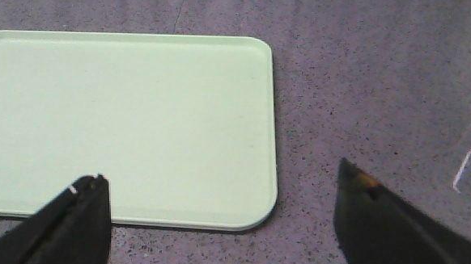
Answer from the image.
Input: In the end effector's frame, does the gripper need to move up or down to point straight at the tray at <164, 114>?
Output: Down
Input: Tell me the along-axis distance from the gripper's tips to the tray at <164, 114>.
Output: 27.3 cm
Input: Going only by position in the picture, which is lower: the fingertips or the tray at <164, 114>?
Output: The fingertips
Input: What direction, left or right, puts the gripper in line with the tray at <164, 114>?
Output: Left
